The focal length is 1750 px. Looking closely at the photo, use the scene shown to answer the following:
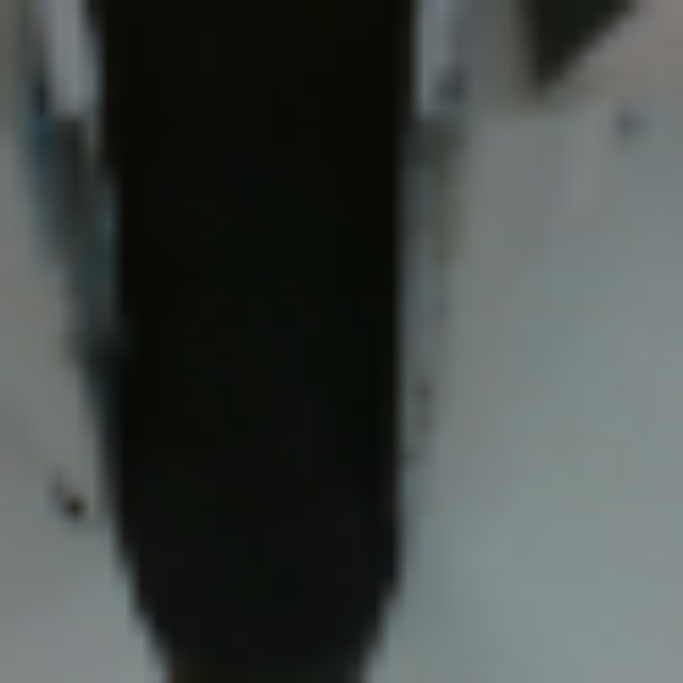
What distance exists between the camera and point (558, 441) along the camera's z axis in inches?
13.86

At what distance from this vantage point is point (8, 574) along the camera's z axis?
34.9 cm

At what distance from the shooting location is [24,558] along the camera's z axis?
34.7 cm

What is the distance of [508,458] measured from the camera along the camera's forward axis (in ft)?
1.161

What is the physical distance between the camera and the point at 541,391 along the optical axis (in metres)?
0.346
